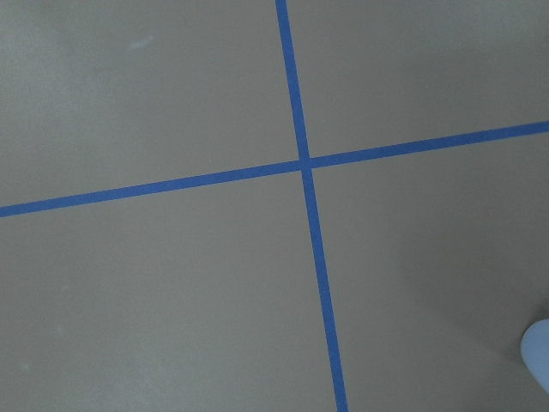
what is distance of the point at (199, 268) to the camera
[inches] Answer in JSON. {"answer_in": 15.1}
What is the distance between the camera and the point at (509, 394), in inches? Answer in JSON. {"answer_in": 14.3}
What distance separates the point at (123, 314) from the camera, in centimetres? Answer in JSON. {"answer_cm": 38.8}
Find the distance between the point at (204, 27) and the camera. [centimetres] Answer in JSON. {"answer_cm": 38.4}
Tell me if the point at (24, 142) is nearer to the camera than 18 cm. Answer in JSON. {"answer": false}
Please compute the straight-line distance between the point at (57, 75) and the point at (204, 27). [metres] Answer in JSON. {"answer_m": 0.153}
